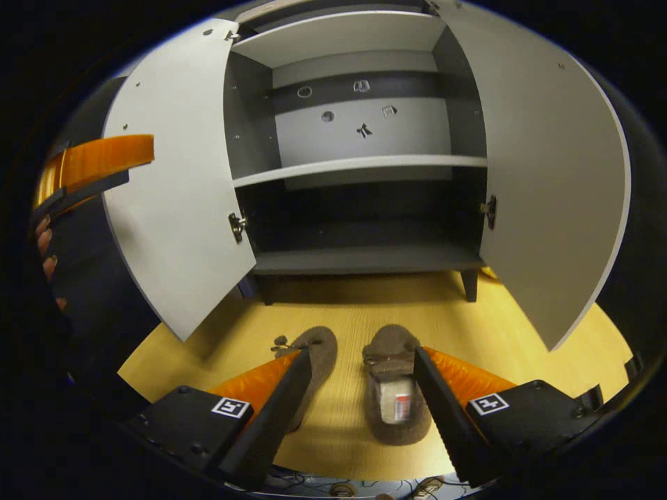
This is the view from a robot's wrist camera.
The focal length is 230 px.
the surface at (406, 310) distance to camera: 41.4cm
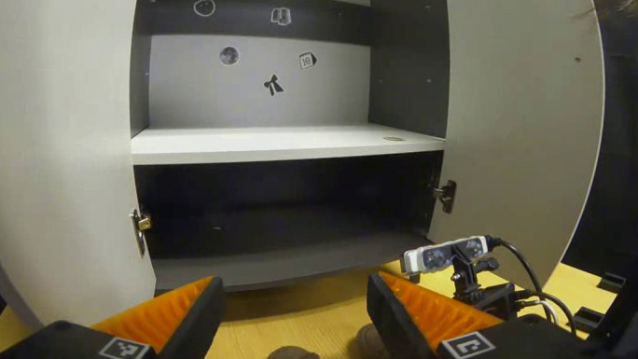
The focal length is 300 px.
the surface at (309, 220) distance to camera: 57.2cm
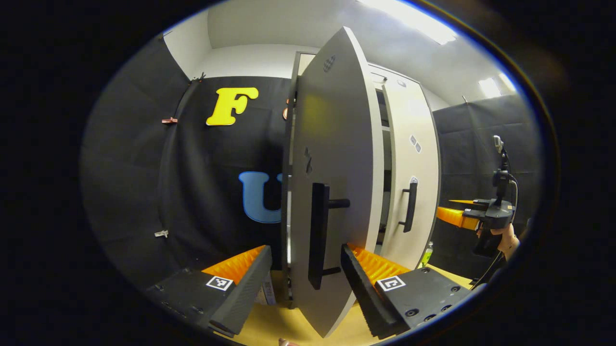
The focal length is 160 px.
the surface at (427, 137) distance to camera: 40.6cm
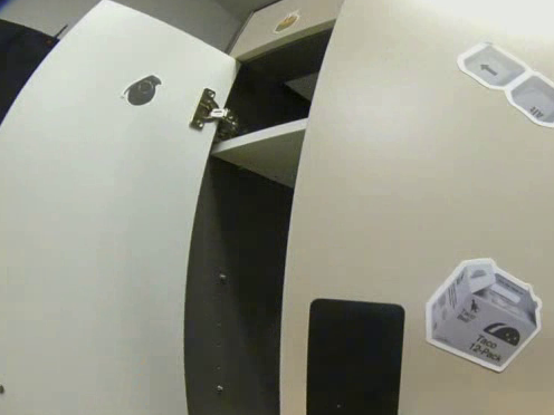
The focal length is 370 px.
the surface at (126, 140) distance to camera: 36.3cm
